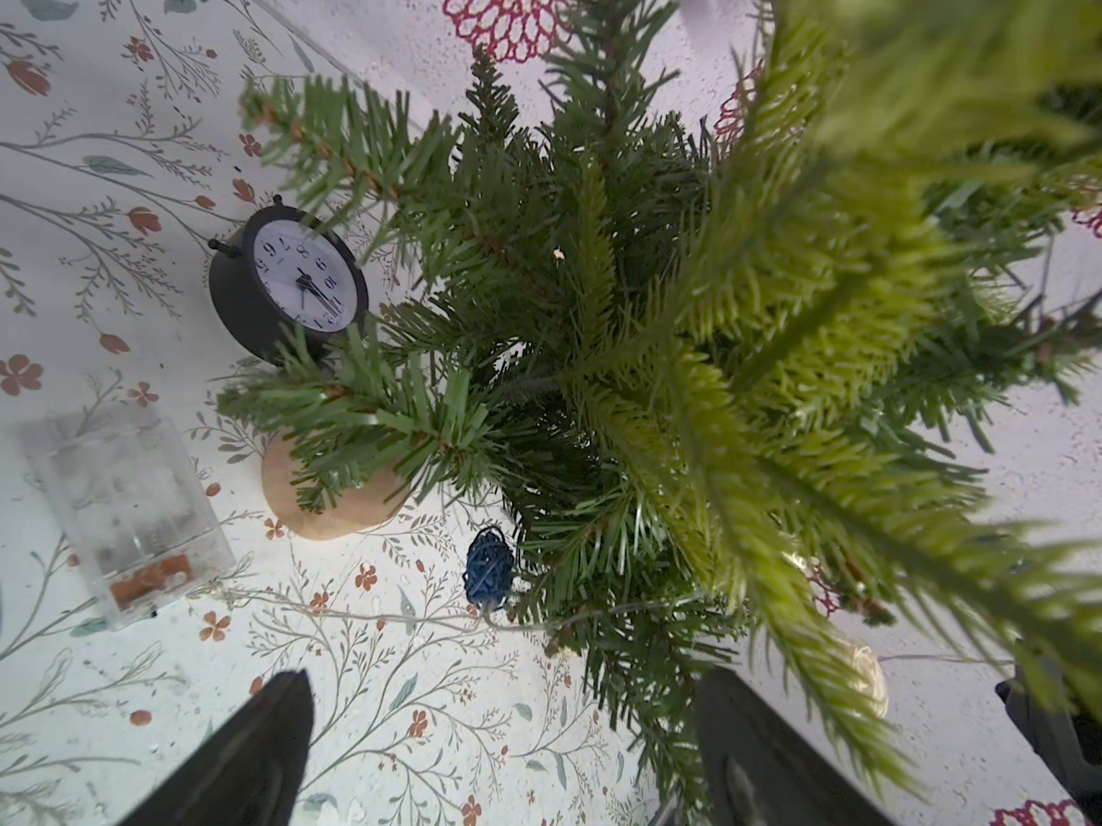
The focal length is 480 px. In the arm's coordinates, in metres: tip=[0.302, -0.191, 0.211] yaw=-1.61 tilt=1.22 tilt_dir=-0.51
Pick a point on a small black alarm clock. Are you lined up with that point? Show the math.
Small black alarm clock: at (283, 272)
Spot straight below the gripper: (135, 706)
Gap right in the image ≈ -0.008 m (measured parallel to the ground, though from here the point appears right of the landing spot)
Gap up in the image ≈ 0.208 m
Image right, in the arm's axes = (cos(yaw), sin(yaw)) = (cos(-1.61), sin(-1.61)) = (-0.039, -0.999)
Image up, in the arm's axes = (-sin(yaw), cos(yaw)) = (0.999, -0.039)
Move = gap right × image right + gap up × image up = -0.008 × (-0.039, -0.999) + 0.208 × (0.999, -0.039) = (0.208, 0.000) m
New position = tip + move = (0.302, -0.191) + (0.208, 0.000) = (0.510, -0.191) m
Distance to move = √(0.208² + 0.000²) = 0.208 m
Lined up (within 0.02 m)? 0.208 ≥ 0.02, so no
